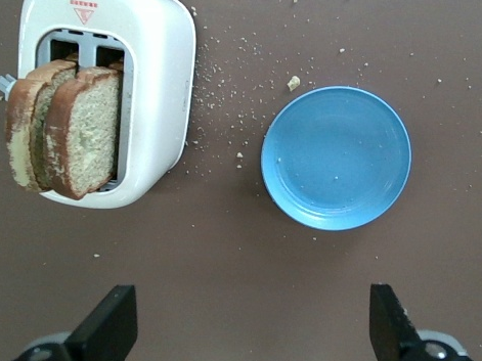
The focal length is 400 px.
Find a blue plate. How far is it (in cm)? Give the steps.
Pixel: (336, 148)
Edges: (261, 158), (410, 158)
Span in pixels = 410 - 261 = 149 px
Actual span ≈ 19.6 cm
Depth = focal length * actual span / span in pixels = 400 * 19.6 / 149 = 52.6 cm
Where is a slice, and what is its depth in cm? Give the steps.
Pixel: (84, 110)
Edges: (77, 199), (84, 70)
Span in pixels = sqrt((84 - 77)^2 + (199 - 70)^2) = 129 px
Actual span ≈ 10.7 cm
Depth = focal length * actual span / span in pixels = 400 * 10.7 / 129 = 33.2 cm
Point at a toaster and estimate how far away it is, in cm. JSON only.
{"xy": [102, 16], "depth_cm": 34.4}
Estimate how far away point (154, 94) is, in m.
0.37
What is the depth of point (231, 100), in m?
0.52
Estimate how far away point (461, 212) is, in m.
0.57
